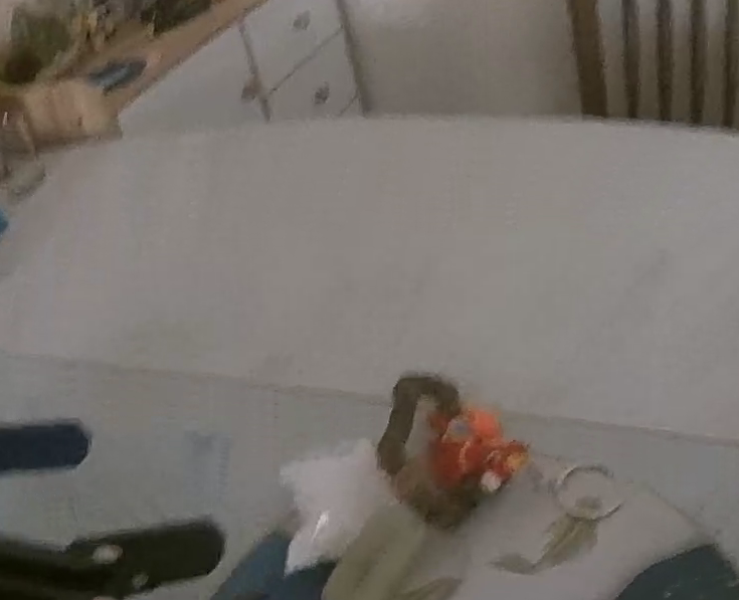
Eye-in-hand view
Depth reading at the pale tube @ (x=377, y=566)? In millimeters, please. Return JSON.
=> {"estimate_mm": 282}
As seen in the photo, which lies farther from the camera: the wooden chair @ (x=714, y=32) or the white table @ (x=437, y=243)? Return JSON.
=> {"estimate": "wooden chair"}
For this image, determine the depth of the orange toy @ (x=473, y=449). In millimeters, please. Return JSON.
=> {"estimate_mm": 311}
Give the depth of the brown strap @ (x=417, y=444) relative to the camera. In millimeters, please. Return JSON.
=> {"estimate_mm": 322}
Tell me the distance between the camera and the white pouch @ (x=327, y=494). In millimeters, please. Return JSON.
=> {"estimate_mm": 317}
